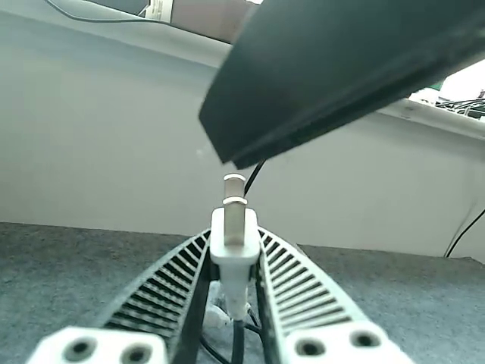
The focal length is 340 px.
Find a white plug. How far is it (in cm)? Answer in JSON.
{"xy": [235, 235], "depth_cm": 11.6}
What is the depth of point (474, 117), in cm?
57.7
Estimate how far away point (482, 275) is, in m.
0.63
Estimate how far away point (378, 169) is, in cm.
55.4
